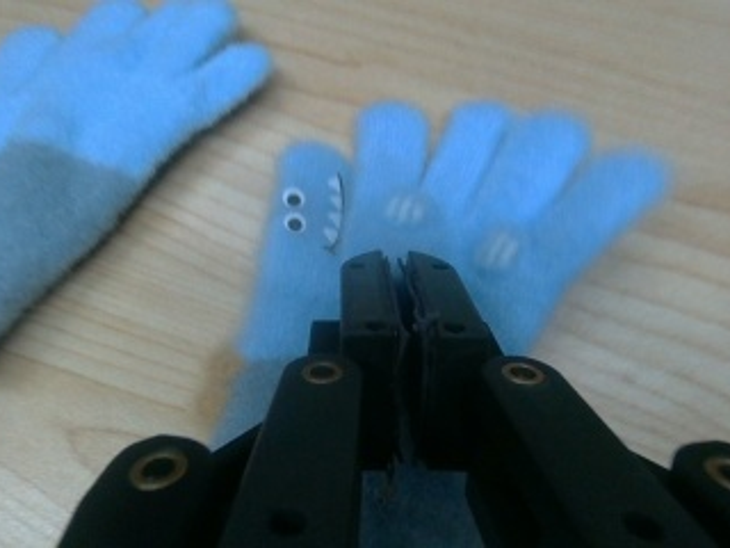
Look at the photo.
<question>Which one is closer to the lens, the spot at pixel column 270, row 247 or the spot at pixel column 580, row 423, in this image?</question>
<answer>the spot at pixel column 580, row 423</answer>
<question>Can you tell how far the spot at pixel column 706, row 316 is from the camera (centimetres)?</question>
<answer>about 12.3 centimetres</answer>
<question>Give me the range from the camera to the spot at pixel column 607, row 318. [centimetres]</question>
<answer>about 12.2 centimetres</answer>
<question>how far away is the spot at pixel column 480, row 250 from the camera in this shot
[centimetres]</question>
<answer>about 11.8 centimetres</answer>
